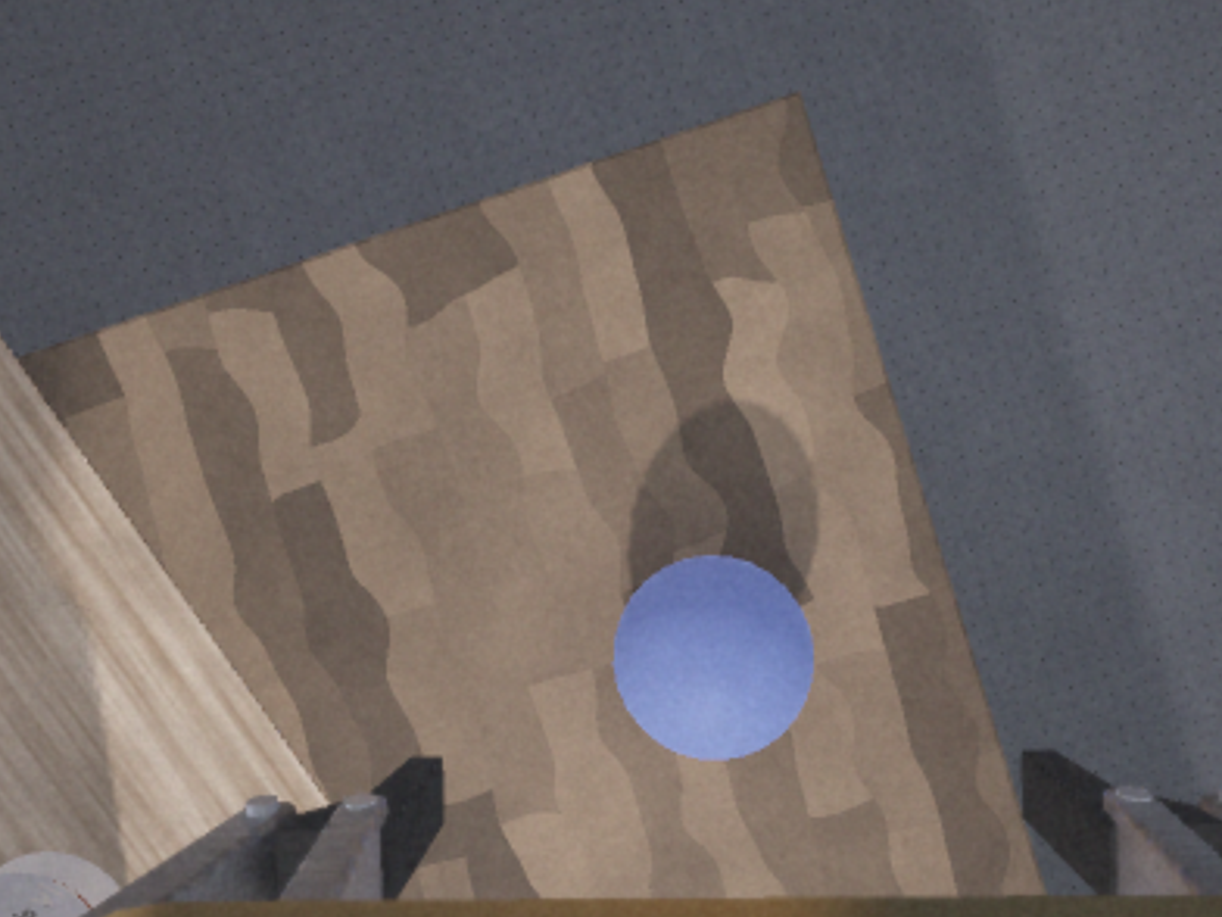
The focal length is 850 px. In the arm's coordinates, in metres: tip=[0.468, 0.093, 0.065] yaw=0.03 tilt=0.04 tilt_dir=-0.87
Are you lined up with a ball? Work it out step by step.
Ball: at (712, 656)
Going straight down, the gripper lands at: (697, 645)
Error right in the picture: about 0.004 m
Error up in the picture: about -0.003 m
Picture right, in the arm's axes = (cos(yaw), sin(yaw)) = (cos(0.03), sin(0.03)) = (1.000, 0.030)
Picture up, in the arm's axes = (-sin(yaw), cos(yaw)) = (-0.030, 1.000)
Move = error right * picture right + error up * picture up = 0.004 * (1.000, 0.030) + (-0.003) * (-0.030, 1.000) = (0.004, -0.003) m
New position = tip + move = (0.468, 0.093) + (0.004, -0.003) = (0.472, 0.090) m
Distance to move = sqrt(0.004^2 + (-0.003)^2) = 0.005 m
Lined up (within 0.02 m)? 0.005 < 0.02, so yes
